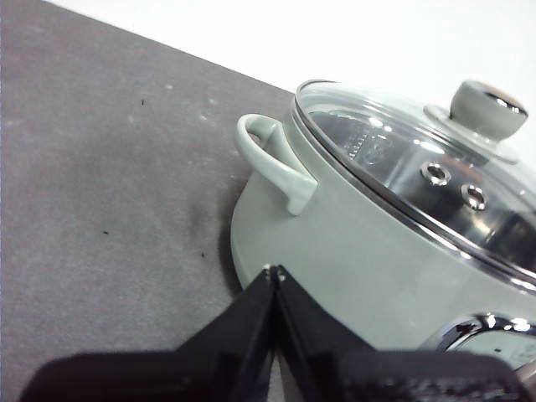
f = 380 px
[INFO] the pot seen at 368,251 left-right offset from the fingertips: Right by 46 mm.
[INFO] the pot seen at 368,251 ahead of fingertips along the gripper's pointing direction: 51 mm.
